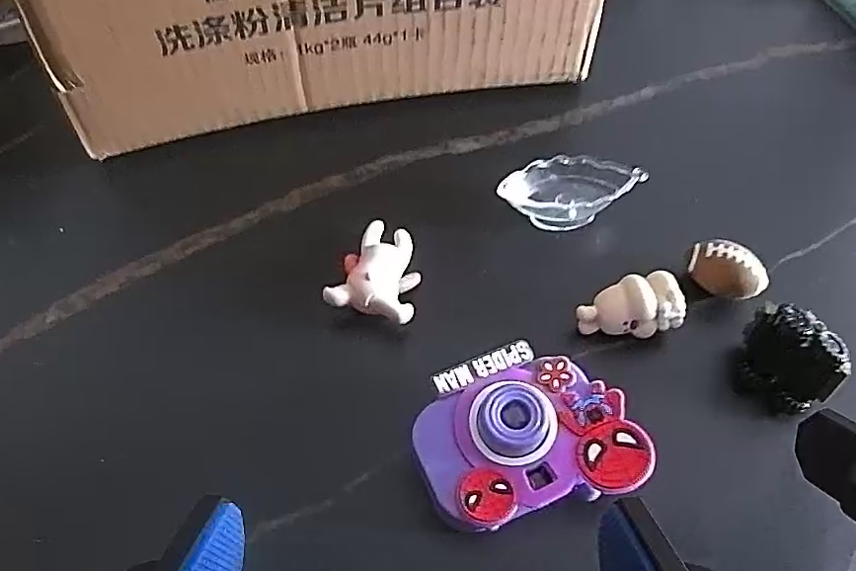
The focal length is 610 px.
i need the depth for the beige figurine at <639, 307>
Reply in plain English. Its depth is about 0.187 m.
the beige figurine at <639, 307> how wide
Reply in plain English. Somewhere near 0.020 m.
